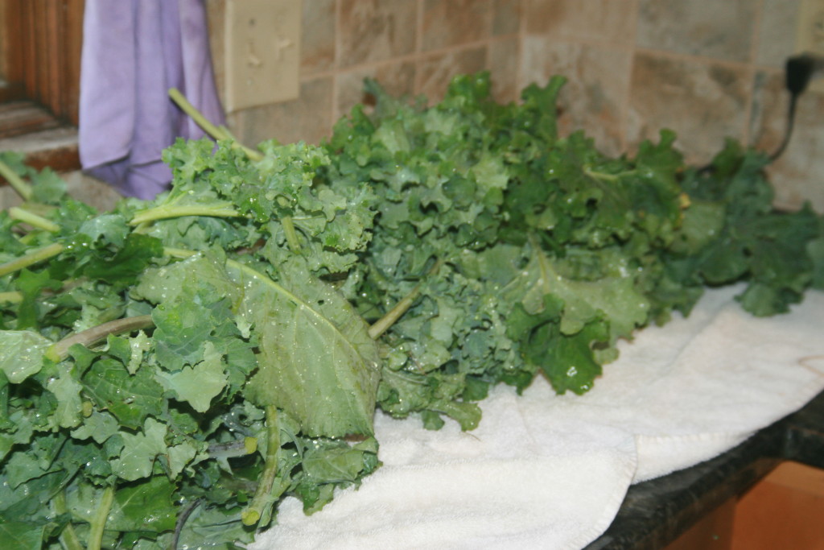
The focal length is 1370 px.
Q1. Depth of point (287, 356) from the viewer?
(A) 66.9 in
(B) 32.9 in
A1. B

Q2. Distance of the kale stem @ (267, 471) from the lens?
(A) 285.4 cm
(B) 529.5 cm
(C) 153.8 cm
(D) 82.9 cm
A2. D

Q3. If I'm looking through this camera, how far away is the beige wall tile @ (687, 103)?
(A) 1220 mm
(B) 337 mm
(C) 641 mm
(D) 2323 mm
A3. A

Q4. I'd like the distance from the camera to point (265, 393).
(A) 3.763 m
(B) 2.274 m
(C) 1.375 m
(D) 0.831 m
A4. D

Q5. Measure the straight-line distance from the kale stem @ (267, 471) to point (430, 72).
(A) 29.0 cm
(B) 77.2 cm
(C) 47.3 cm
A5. C

